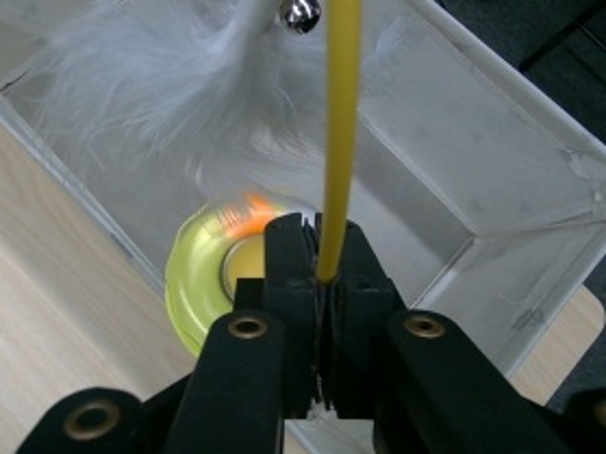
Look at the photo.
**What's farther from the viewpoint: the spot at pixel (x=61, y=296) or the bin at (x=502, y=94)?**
The spot at pixel (x=61, y=296) is more distant.

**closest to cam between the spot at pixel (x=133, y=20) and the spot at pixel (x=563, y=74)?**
The spot at pixel (x=133, y=20) is closer to the camera.

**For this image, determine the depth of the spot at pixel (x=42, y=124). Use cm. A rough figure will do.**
I'd estimate 45 centimeters.

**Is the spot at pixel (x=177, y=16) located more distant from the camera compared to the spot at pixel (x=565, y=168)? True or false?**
True.

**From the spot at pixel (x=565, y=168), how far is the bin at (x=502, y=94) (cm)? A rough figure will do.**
They're about 7 centimeters apart.

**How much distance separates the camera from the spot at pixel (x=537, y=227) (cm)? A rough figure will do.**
42 centimeters or so.

